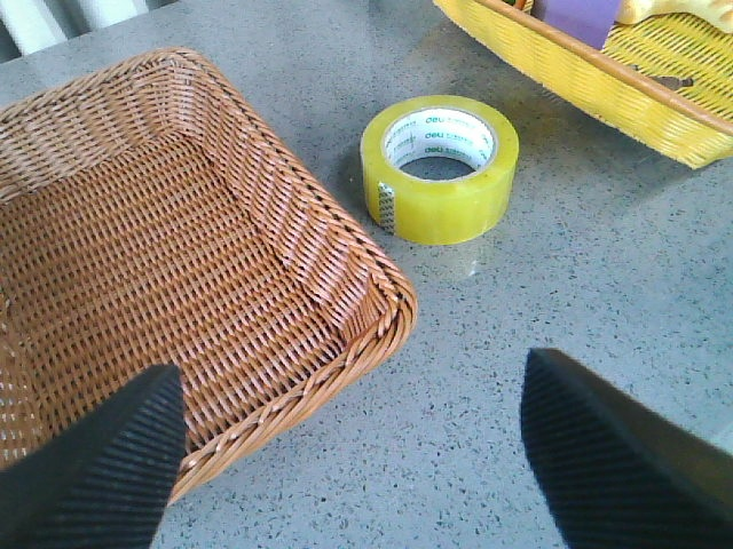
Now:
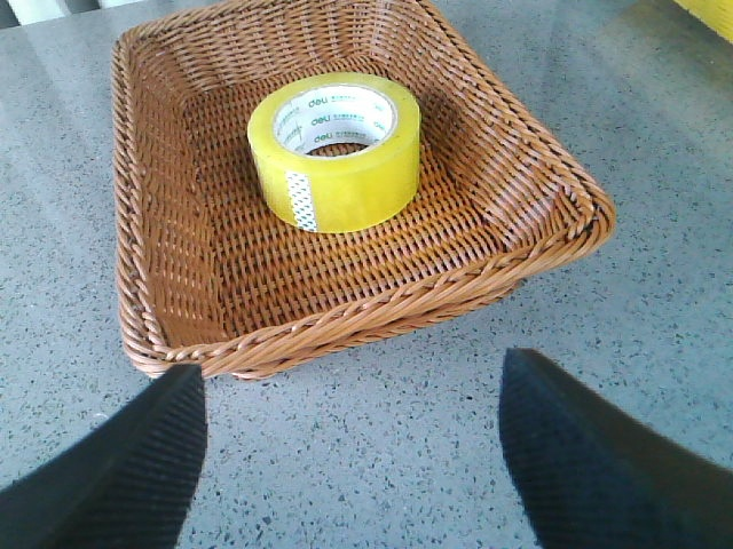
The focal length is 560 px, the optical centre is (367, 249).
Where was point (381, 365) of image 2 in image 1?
[235, 486]
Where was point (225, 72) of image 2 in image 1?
[24, 178]
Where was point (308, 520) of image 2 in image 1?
out of view
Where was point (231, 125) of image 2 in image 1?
[39, 239]
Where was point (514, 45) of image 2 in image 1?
[326, 95]
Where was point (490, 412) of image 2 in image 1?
[344, 509]
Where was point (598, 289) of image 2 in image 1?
[427, 351]
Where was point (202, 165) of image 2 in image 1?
[12, 295]
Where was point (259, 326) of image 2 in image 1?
hidden
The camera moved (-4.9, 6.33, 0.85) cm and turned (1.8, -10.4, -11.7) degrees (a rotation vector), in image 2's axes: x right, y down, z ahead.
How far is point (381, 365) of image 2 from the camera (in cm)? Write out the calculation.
Match in image 1: (235, 486)
Lens distortion: small
Corrected for the turn = (235, 486) rotated by (-1.8, 10.4, 11.7) degrees = (292, 478)
Parallax in y = 478 - 365 = 113 px
Pixels from centre = 478 - 249 = 229 px
Depth = (focal length * move down - pixels from centre * move ahead) / parallax = (560 * 6.33 - 229 * 0.85) / 113 = (3544.8 - 194.65) / 113 = 3350.15 / 113 = 29.6 cm
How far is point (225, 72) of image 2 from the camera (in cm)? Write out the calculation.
Match in image 1: (24, 178)
Lens distortion: small
Corrected for the turn = (24, 178) rotated by (-1.8, 10.4, 11.7) degrees = (169, 149)
Parallax in y = 149 - 72 = 77 px
Pixels from centre = 149 - 249 = -100 px
Depth = (focal length * move down - pixels from centre * move ahead) / parallax = (560 * 6.33 - (-100) * 0.85) / 77 = (3544.8 - (-85)) / 77 = 3629.8 / 77 = 47.1 cm
